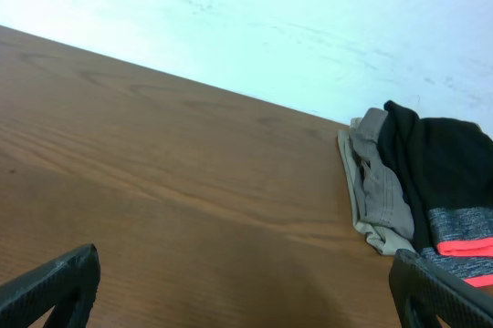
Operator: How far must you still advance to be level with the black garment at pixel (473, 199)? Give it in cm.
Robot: 21.7
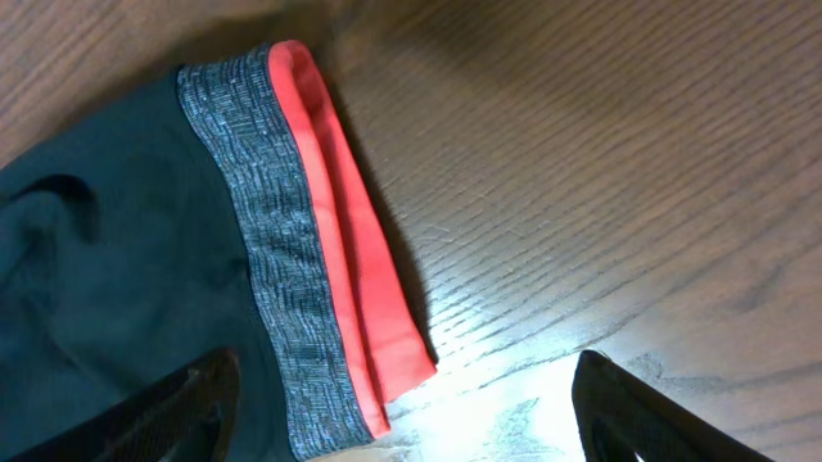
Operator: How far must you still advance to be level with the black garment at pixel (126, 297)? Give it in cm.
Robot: 9.7
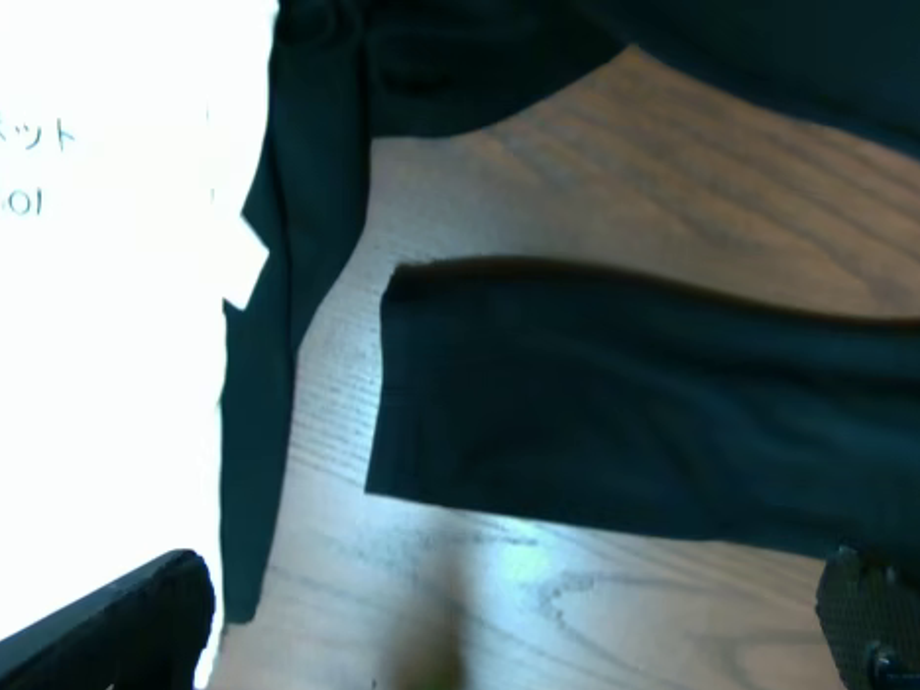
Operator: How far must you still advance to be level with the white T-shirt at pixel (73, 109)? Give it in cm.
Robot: 20.0
